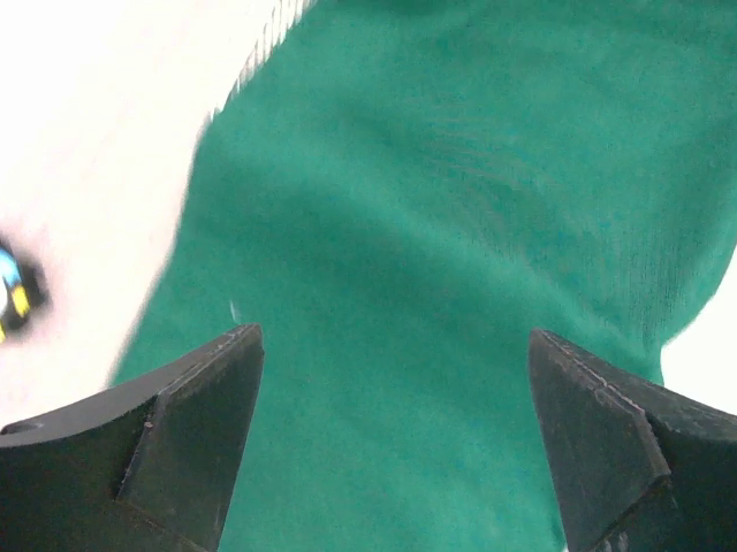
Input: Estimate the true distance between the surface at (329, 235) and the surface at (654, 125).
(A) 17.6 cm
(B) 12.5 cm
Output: (A) 17.6 cm
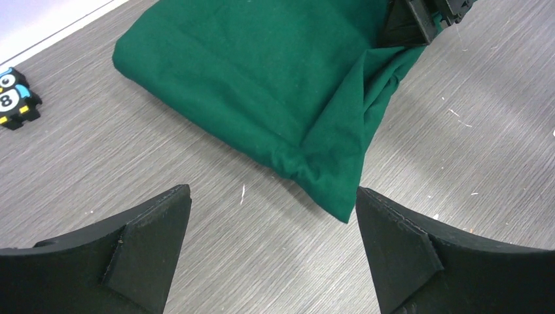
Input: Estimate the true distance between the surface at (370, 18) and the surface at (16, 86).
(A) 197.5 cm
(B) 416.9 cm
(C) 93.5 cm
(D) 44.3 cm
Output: (D) 44.3 cm
